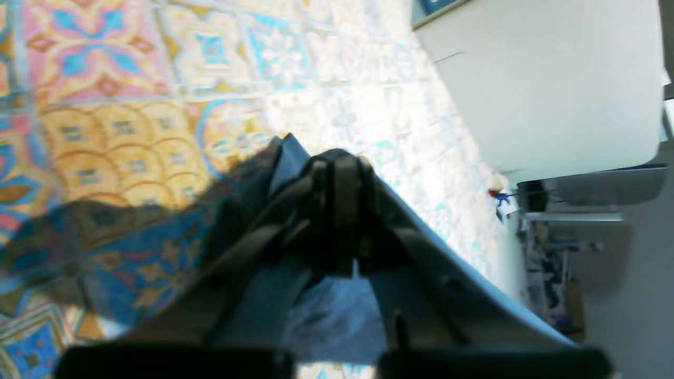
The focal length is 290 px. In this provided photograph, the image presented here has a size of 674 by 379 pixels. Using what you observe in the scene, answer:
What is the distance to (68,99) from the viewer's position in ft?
0.595

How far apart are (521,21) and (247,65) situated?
61.4 cm

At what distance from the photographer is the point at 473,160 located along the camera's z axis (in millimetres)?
904

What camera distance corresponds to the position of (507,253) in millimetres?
1104

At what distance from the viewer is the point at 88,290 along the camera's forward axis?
0.579 ft

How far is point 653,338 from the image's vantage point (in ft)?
5.056

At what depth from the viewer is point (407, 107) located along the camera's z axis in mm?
572

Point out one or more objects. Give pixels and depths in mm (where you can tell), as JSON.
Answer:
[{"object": "table", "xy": [106, 106], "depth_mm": 196}, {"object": "t-shirt", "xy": [326, 316]}, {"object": "white cabinet", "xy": [526, 78], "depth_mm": 719}]

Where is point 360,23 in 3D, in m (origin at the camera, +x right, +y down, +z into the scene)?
(0.031, -0.284, 0.478)

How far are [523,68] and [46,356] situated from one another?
35.65 inches

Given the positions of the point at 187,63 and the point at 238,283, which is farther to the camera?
the point at 187,63

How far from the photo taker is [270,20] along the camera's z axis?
325 mm

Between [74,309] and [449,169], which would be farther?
[449,169]

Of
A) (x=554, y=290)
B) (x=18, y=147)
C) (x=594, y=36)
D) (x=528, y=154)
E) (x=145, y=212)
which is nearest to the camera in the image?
(x=18, y=147)

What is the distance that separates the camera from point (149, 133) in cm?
21.5

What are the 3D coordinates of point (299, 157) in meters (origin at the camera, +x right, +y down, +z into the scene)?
(-0.047, -0.039, 0.317)

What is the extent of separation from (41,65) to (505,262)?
1231 millimetres
